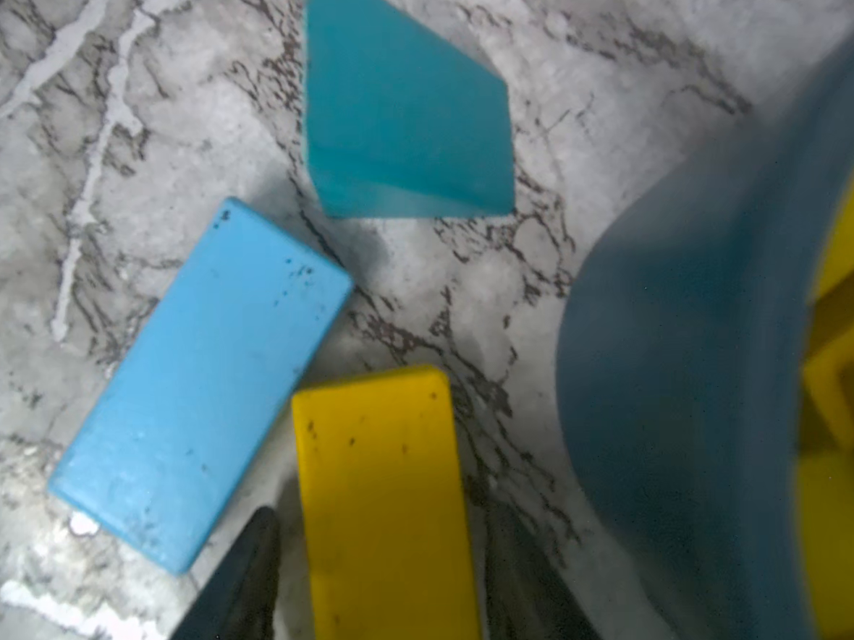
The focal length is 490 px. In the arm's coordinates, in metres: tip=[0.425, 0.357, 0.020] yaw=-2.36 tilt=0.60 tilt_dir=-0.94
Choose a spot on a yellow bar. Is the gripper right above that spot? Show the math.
Yellow bar: at (372, 435)
Where the gripper would land: (389, 539)
Error right in the picture ~ -0.004 m
Error up in the picture ~ 0.020 m
Picture right, in the arm's axes = (cos(yaw), sin(yaw)) = (cos(-2.36), sin(-2.36)) = (-0.710, -0.704)
Picture up, in the arm's axes = (-sin(yaw), cos(yaw)) = (0.704, -0.710)
Move = error right * picture right + error up * picture up = -0.004 * (-0.710, -0.704) + 0.020 * (0.704, -0.710) = (0.017, -0.011) m
Target = tip + move = (0.425, 0.357) + (0.017, -0.011) = (0.442, 0.346) m
Length of the move = sqrt(0.017**2 + (-0.011)**2) = 0.02025 m
Lined up (within 0.02 m)? 0.02025 >= 0.02, so no
